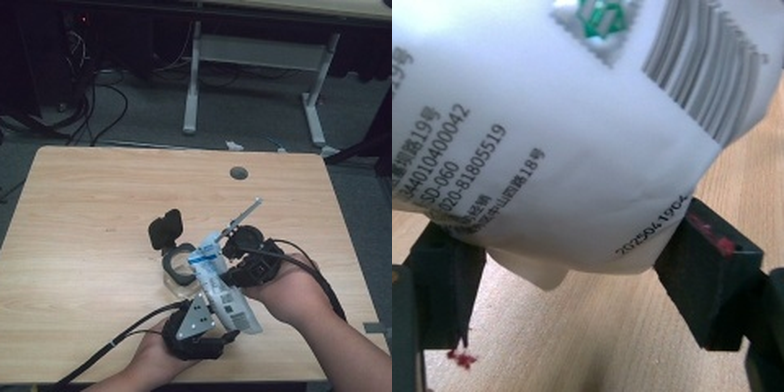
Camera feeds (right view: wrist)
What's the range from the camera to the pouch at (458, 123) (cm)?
4.9 centimetres
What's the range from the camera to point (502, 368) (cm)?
12.4 centimetres
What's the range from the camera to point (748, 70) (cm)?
7.5 centimetres
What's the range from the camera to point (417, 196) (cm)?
6.2 centimetres
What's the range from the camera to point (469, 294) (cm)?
7.8 centimetres
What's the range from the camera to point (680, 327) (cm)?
14.7 centimetres
